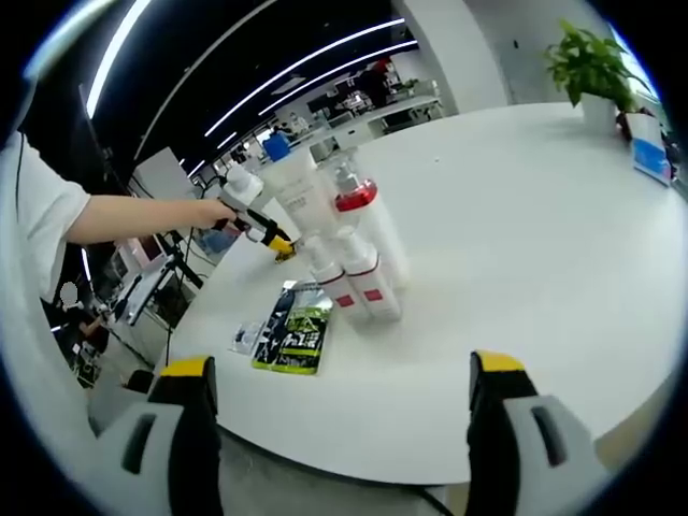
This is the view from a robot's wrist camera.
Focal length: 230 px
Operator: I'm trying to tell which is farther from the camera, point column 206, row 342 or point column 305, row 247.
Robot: Point column 206, row 342
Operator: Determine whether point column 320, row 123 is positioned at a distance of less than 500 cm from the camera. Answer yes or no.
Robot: Yes
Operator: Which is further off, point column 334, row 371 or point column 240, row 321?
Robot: Point column 240, row 321
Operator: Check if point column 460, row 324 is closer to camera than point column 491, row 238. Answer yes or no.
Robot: Yes
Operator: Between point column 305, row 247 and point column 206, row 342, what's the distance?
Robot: ~34.0 cm
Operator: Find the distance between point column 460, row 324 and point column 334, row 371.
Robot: ~13.6 cm
